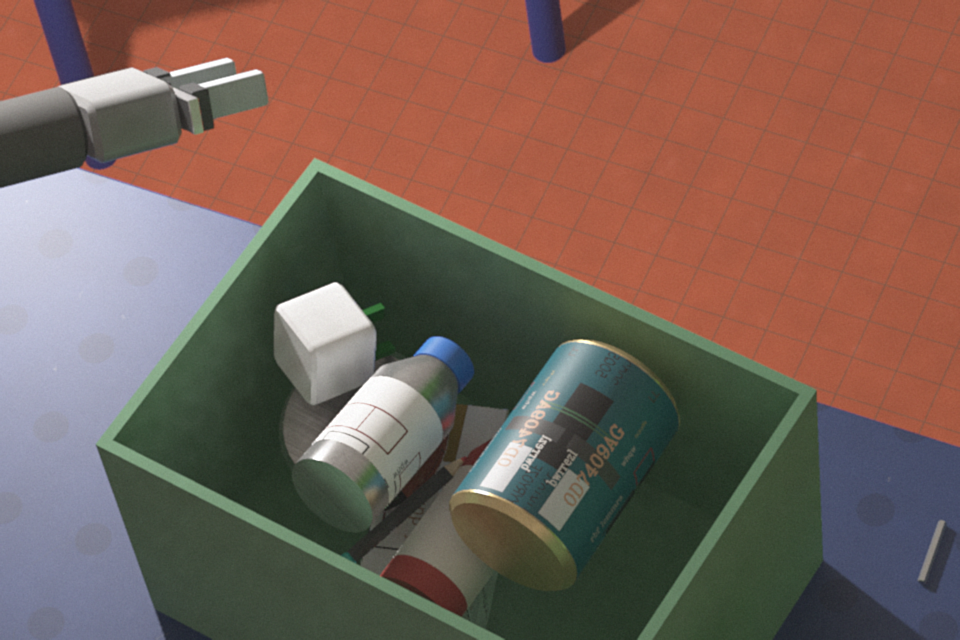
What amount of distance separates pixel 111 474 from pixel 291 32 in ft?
4.083

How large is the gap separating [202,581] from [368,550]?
95 mm

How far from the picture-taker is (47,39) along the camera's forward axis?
111.64 inches

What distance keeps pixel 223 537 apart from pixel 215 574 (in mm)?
53

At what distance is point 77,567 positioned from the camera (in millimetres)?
1970

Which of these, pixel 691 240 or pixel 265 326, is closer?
pixel 265 326

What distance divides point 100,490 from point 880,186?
3.465 ft

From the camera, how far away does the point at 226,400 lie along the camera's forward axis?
75.10 inches

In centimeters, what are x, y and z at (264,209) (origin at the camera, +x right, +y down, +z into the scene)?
(-17.5, -9.0, 293.4)

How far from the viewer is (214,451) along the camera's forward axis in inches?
75.62

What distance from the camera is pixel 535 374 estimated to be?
193.2 cm

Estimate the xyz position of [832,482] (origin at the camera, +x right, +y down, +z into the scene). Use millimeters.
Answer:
(190, 88, 1952)

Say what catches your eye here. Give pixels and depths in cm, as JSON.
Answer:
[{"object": "bottle", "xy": [383, 436], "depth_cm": 179.9}, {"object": "plug", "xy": [327, 343], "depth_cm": 184.2}]

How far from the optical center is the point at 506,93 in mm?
2975

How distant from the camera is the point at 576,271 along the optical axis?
9.419 ft

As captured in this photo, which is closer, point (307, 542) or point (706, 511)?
point (307, 542)

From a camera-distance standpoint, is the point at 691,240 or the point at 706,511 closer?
the point at 706,511

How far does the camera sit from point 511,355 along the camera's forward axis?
193.1 cm
